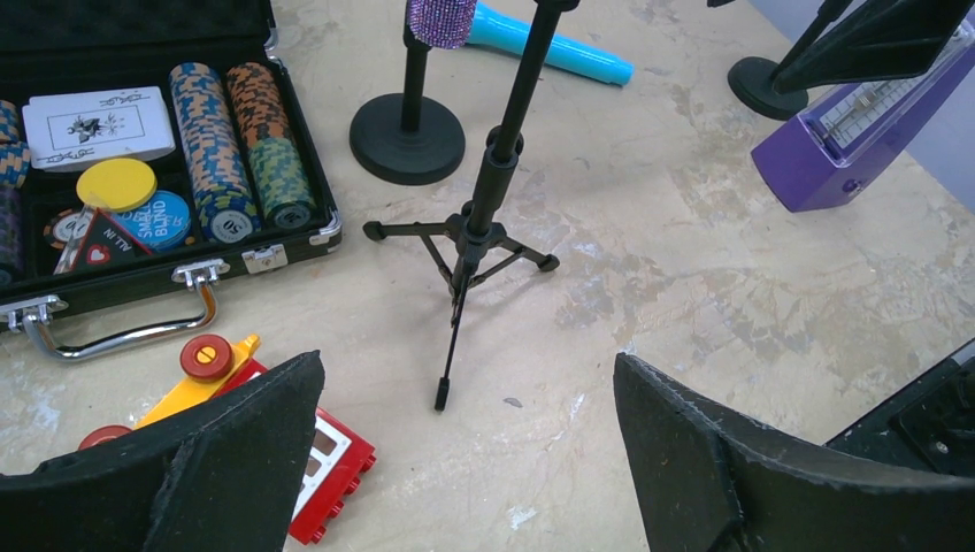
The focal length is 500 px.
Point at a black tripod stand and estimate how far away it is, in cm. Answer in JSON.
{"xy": [478, 235], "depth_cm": 32.2}
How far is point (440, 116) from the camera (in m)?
0.487
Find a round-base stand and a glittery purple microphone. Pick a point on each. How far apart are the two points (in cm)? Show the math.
Round-base stand: at (411, 158), depth ≈ 45.2 cm
Glittery purple microphone: at (435, 28), depth ≈ 27.8 cm
Gap in the image plane ≈ 5.3 cm
Depth gap = 45.2 − 27.8 = 17.4 cm
Total distance = √(gap in the image plane² + depth gap²) = √(5.3² + 17.4²) = 18.2 cm
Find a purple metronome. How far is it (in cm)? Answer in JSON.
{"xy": [830, 150], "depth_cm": 51.2}
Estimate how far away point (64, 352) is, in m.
0.316
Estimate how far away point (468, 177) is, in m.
0.475
